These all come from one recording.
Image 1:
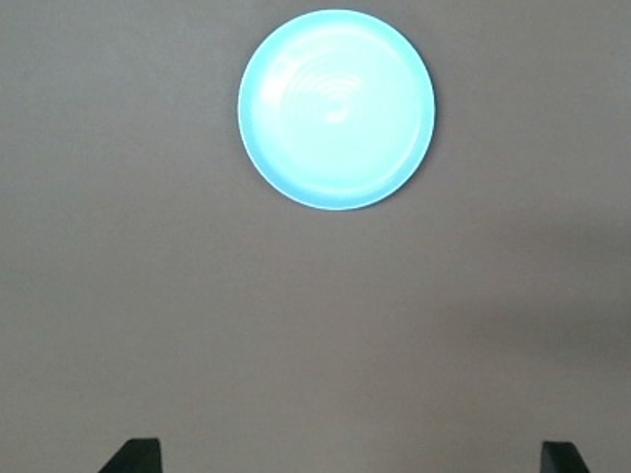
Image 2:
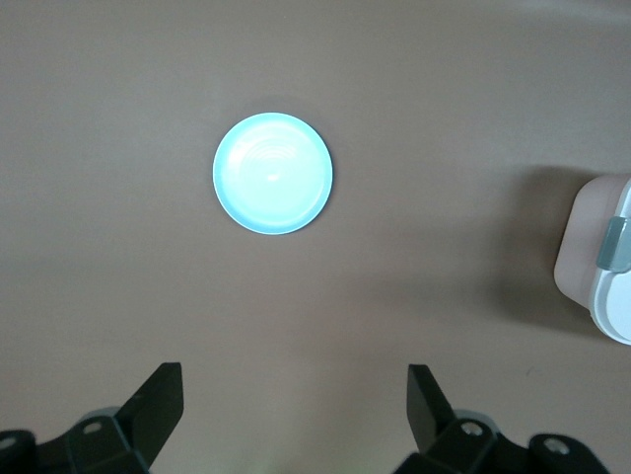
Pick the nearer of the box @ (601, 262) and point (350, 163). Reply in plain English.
The closer one is the box @ (601, 262).
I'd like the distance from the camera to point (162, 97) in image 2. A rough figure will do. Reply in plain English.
59 centimetres or so.
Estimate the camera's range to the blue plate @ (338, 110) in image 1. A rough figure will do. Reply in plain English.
Approximately 61 centimetres.
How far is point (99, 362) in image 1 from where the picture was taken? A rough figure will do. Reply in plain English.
I'd estimate 70 centimetres.
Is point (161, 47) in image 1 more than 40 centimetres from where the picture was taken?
yes
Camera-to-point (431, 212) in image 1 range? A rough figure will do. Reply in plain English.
62 centimetres from the camera.
